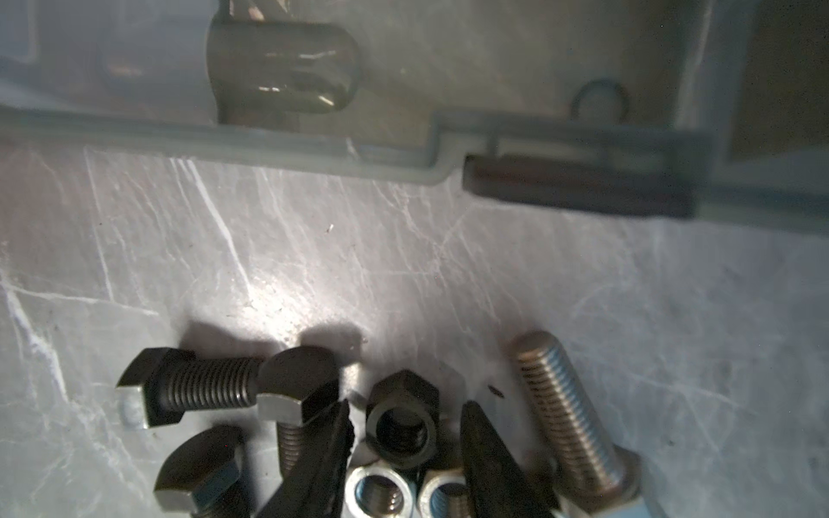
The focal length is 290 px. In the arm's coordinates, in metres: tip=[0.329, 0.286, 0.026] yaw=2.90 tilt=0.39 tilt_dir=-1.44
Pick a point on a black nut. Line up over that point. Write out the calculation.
Black nut: at (404, 400)
Where the gripper would land: (403, 409)
Error right in the image: about 0.001 m
Error up in the image: about 0.006 m
Image right, in the arm's axes = (cos(yaw), sin(yaw)) = (cos(2.90), sin(2.90)) = (-0.971, 0.239)
Image up, in the arm's axes = (-sin(yaw), cos(yaw)) = (-0.239, -0.971)
Move = error right * image right + error up * image up = 0.001 * (-0.971, 0.239) + 0.006 * (-0.239, -0.971) = (-0.002, -0.006) m
New position = tip + move = (0.329, 0.286) + (-0.002, -0.006) = (0.327, 0.280) m
Distance to move = sqrt((-0.002)^2 + (-0.006)^2) = 0.006 m
Lined up to begin with (within 0.02 m)? 0.006 < 0.02, so yes
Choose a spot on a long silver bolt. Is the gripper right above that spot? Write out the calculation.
Long silver bolt: at (594, 470)
Where the gripper would land: (403, 409)
Error right in the image: about 0.055 m
Error up in the image: about -0.005 m
Image right, in the arm's axes = (cos(yaw), sin(yaw)) = (cos(2.90), sin(2.90)) = (-0.971, 0.239)
Image up, in the arm's axes = (-sin(yaw), cos(yaw)) = (-0.239, -0.971)
Move = error right * image right + error up * image up = 0.055 * (-0.971, 0.239) + (-0.005) * (-0.239, -0.971) = (-0.052, 0.018) m
New position = tip + move = (0.329, 0.286) + (-0.052, 0.018) = (0.277, 0.304) m
Distance to move = sqrt((-0.052)^2 + 0.018^2) = 0.055 m
Lined up (within 0.02 m)? 0.055 >= 0.02, so no
